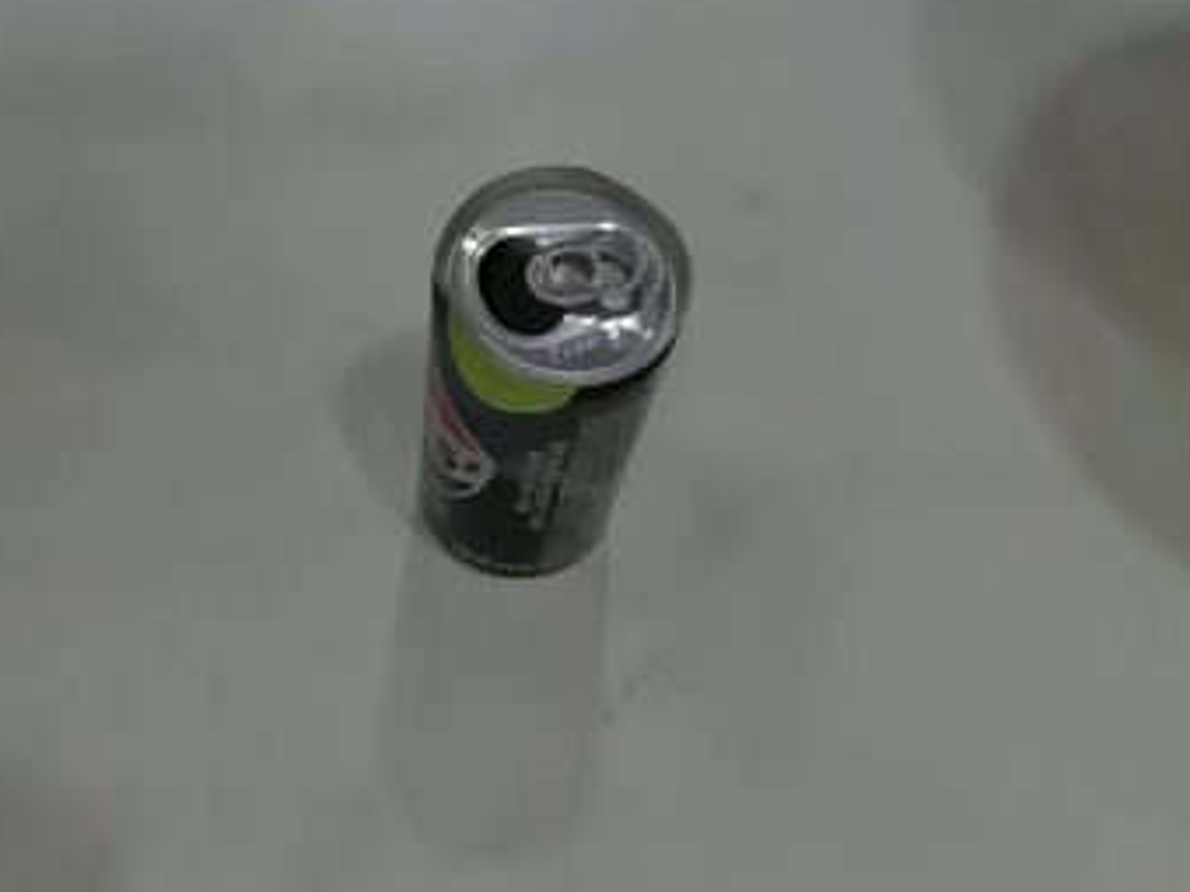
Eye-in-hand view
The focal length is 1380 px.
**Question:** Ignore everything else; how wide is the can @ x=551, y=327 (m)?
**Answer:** 0.049 m.

